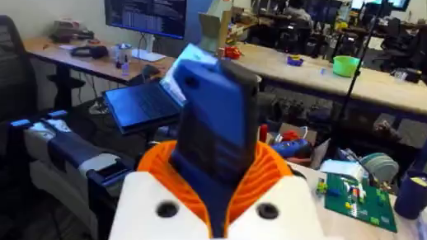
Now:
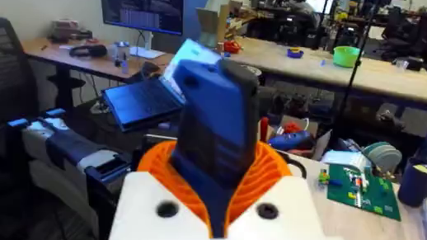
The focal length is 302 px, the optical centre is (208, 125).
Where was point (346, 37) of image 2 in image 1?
[346, 47]
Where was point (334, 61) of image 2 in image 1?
[333, 70]
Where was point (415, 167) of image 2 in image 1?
[413, 179]
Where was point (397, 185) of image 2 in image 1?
[394, 197]
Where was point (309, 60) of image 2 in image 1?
[309, 68]
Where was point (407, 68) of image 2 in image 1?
[405, 79]
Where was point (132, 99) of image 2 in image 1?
[132, 101]
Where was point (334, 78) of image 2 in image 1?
[333, 87]
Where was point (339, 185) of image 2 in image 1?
[336, 194]
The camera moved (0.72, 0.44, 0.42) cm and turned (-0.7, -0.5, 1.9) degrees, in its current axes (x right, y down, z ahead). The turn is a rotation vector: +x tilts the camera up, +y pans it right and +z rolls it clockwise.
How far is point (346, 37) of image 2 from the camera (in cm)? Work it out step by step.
Same point in image 1: (346, 47)
Lens distortion: small
Without the rotation = (346, 47) rotated by (0.7, 0.5, -1.9) degrees = (347, 38)
Parallax in x = 347 - 346 = 1 px, too small to triangulate
Depth by eye: about 264.1 cm
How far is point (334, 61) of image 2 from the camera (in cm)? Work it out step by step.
Same point in image 1: (333, 70)
Lens distortion: small
Without the rotation = (333, 70) rotated by (0.7, 0.5, -1.9) degrees = (334, 62)
Parallax in y = 62 - 61 = 1 px, too small to triangulate
Depth by eye: about 240.7 cm
